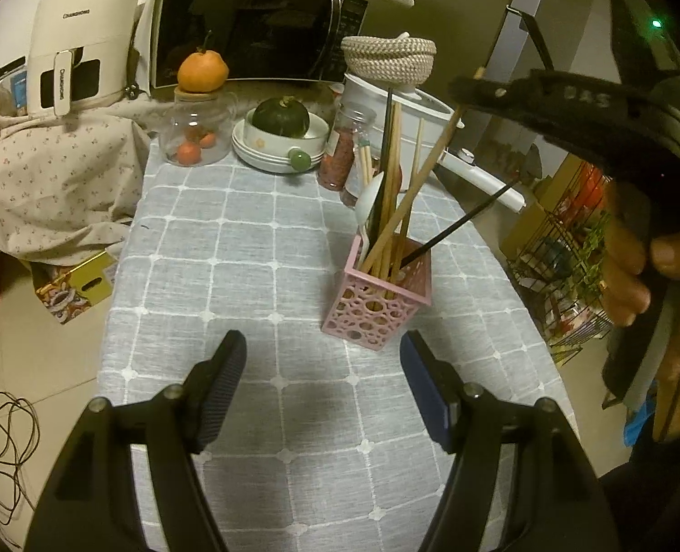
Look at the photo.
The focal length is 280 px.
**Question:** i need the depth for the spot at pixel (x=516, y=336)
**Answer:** 14.1 in.

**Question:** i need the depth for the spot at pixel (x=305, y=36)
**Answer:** 15.9 in.

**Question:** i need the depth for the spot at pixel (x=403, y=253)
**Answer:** 10.5 in.

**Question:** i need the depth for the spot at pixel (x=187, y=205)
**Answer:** 13.0 in.

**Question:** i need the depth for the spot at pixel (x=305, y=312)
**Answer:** 11.5 in.

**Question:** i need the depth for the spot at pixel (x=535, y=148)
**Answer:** 75.1 in.

